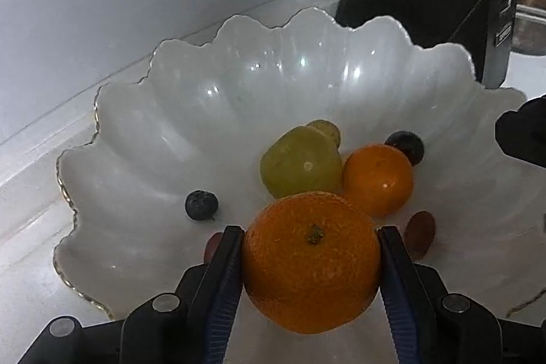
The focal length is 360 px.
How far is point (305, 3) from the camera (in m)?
0.350
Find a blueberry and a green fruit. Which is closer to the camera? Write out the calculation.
Blueberry: pixel (408, 142), depth ≈ 23.7 cm
Green fruit: pixel (302, 160), depth ≈ 20.3 cm
Depths: 20.3 < 23.7
Closer: green fruit
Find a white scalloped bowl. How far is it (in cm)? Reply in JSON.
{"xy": [197, 123], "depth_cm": 25.7}
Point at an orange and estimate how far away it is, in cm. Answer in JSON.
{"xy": [309, 248], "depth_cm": 9.6}
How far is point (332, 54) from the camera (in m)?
0.289
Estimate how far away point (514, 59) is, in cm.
37.6
